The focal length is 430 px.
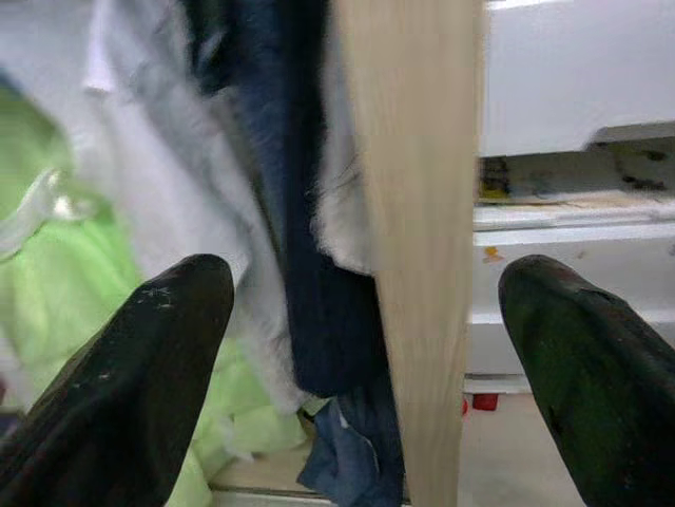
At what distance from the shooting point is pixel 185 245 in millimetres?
339

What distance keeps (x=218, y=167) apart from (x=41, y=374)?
1.097ft

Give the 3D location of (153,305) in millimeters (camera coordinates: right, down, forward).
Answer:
(-31, 9, 70)

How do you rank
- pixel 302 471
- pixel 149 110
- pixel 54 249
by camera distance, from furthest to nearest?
pixel 302 471 → pixel 54 249 → pixel 149 110

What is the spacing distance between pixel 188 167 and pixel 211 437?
1.397ft

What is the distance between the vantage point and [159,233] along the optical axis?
33.6 centimetres

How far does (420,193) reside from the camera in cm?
18.6

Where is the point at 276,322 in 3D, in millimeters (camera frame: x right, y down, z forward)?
(-68, 75, 457)

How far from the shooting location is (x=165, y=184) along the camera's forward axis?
0.325 meters

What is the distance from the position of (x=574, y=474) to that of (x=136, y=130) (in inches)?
12.97

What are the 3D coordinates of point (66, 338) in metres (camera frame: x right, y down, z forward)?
(-0.303, 0.096, 0.471)

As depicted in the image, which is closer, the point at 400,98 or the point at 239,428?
the point at 400,98

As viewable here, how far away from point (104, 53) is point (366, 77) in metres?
0.239

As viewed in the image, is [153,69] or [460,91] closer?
[460,91]

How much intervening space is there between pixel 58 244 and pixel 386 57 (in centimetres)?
45.0

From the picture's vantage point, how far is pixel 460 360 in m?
0.269

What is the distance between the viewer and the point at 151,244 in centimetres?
34.0

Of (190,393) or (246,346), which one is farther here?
(246,346)

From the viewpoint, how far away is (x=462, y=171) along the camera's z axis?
0.581 ft

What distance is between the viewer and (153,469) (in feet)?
0.210

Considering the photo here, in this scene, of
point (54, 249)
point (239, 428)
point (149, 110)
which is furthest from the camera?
point (239, 428)

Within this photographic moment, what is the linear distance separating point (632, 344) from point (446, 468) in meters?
0.365

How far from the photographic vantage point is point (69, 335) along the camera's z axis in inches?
18.52
